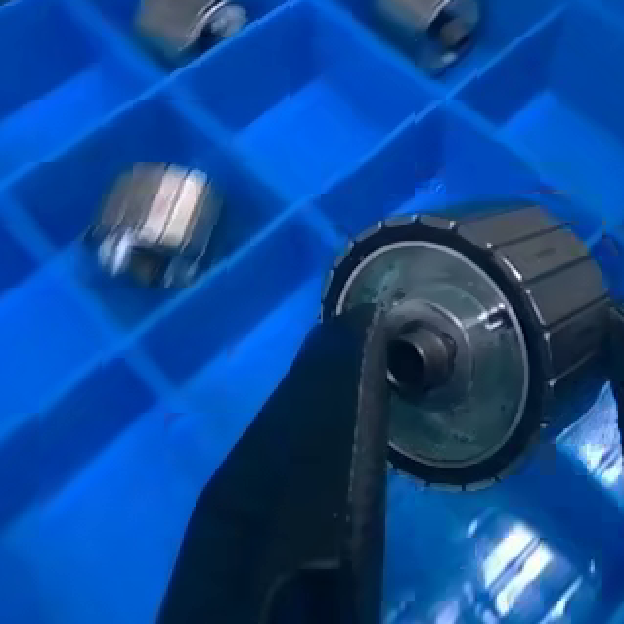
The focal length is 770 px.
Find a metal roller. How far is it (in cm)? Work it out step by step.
Pixel: (495, 296)
Edges: (427, 215), (530, 441)
Span in pixels = sqrt((530 - 427)^2 + (441 - 215)^2) = 248 px
Physical span ≈ 3.0 cm
Distance = focal length * physical span / span in pixels = 770 * 3.0 / 248 = 9.3 cm
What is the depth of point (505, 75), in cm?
21.9
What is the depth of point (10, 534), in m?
0.172
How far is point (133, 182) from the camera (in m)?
0.192
